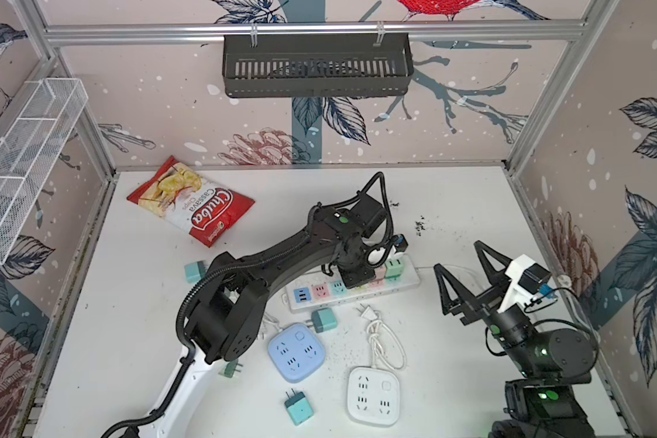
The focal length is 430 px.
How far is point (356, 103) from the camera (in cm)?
113.5
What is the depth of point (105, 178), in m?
1.266
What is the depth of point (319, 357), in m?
0.860
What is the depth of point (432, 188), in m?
1.189
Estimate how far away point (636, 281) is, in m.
0.819
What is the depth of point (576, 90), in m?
1.023
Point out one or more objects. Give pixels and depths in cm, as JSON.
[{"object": "red Chuba chips bag", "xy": [196, 204], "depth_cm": 109.7}, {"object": "blue square socket cube", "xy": [297, 352], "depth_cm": 86.3}, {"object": "teal plug adapter front", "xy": [300, 410], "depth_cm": 79.8}, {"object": "white square socket cube", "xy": [374, 393], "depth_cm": 81.0}]
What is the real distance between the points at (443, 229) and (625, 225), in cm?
37.2
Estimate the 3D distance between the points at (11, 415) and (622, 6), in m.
1.492
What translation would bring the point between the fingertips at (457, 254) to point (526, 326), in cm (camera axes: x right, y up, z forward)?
7.6, -10.0, -6.9
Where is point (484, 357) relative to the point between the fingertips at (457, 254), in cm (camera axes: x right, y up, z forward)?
4.5, -17.0, -0.2
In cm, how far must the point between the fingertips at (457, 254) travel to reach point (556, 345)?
19.3
